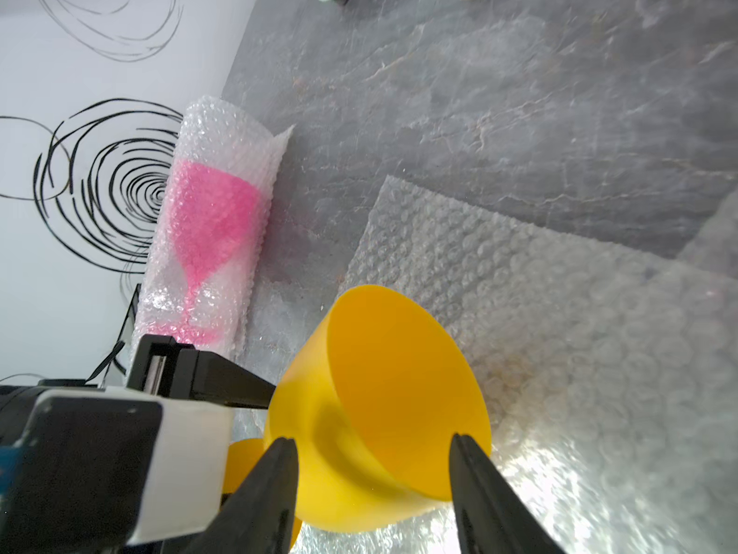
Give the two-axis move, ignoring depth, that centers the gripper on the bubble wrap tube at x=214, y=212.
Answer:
15.8 centimeters to the left and 0.0 centimeters up in the tool frame.
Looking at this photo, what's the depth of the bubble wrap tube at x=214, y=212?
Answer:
About 30.8 centimeters.
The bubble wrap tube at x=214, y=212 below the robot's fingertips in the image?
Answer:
No.
